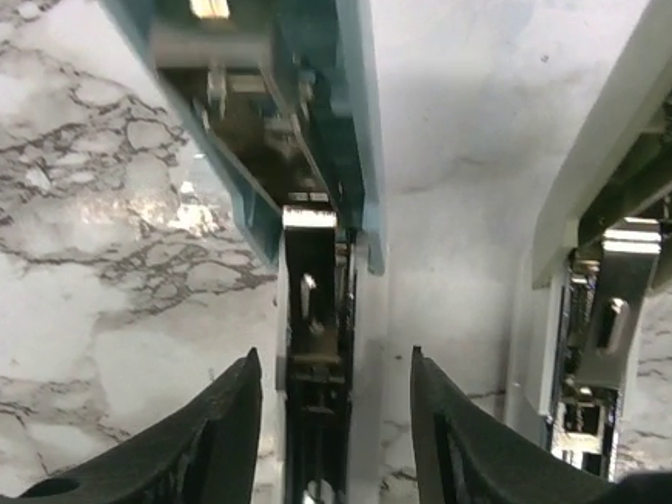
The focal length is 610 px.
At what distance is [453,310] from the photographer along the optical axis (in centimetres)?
16.6

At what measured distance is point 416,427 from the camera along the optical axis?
0.14 m

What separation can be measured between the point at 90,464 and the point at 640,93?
9.1 centimetres

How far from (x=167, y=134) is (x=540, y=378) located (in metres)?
0.12

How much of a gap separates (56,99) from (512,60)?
0.418 ft

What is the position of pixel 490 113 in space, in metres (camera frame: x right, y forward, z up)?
(0.041, 0.163, 0.037)

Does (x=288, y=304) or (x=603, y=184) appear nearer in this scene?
(x=603, y=184)

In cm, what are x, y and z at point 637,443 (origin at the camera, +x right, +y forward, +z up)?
(8.4, 16.1, -5.3)

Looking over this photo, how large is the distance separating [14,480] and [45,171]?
0.10m

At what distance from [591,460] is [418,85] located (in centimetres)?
10.5

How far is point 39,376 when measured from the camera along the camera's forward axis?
0.18m

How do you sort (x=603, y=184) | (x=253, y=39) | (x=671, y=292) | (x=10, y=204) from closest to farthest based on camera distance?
(x=253, y=39) → (x=603, y=184) → (x=671, y=292) → (x=10, y=204)

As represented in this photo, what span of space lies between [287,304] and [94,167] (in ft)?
0.27

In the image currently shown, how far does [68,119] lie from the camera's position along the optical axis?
0.583 feet

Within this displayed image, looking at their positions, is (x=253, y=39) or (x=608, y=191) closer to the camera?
(x=253, y=39)

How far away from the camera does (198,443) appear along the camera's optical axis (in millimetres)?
94

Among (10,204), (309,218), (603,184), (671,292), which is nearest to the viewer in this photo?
(603,184)

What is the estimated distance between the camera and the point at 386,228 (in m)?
0.16

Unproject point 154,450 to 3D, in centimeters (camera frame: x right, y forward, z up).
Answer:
(-2.7, 9.0, -3.0)

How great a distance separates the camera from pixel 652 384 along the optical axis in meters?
0.16

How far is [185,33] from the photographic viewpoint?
0.244 ft

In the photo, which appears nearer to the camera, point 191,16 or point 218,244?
point 191,16

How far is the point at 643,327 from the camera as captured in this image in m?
0.16
